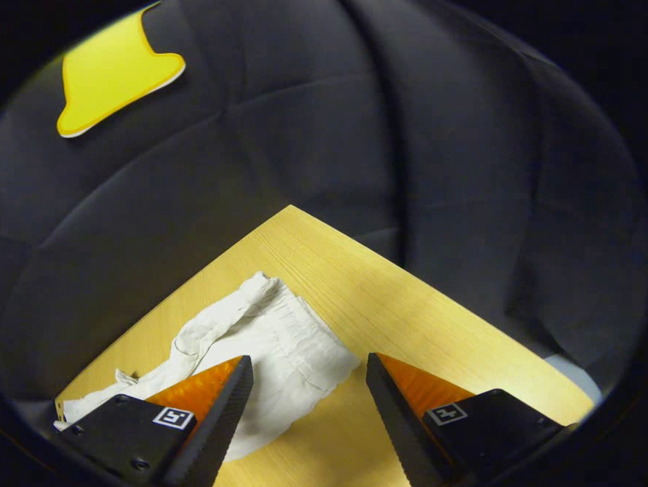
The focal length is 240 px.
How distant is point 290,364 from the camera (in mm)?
173

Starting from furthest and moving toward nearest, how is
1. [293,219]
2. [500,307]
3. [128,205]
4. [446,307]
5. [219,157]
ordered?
1. [500,307]
2. [293,219]
3. [219,157]
4. [128,205]
5. [446,307]

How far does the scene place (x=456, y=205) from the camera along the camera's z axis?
1.293 feet

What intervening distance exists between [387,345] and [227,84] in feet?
1.211

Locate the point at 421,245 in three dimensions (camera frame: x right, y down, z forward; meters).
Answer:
(0.221, 0.003, 0.507)

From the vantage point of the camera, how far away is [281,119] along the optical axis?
0.301m

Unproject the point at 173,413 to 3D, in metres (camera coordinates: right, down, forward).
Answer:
(-0.058, 0.076, 0.055)

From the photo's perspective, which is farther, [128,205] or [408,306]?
[128,205]

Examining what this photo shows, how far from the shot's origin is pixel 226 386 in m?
0.094

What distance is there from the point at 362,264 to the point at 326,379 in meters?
0.128

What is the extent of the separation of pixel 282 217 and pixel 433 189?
0.927ft

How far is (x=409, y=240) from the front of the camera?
517 millimetres

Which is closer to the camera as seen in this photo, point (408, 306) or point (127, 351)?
point (408, 306)

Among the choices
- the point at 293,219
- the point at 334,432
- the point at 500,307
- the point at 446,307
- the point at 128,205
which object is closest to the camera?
the point at 334,432

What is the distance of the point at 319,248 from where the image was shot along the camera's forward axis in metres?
0.282

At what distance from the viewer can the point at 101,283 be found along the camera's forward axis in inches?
9.14

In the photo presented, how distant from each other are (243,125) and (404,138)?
0.266m

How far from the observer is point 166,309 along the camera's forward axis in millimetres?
313

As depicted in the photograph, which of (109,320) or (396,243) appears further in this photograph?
(396,243)

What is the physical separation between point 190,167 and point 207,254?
165 millimetres

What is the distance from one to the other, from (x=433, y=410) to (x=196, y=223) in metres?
0.358

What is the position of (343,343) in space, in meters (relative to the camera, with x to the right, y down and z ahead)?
(0.017, 0.091, 0.175)

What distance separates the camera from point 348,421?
0.124 m
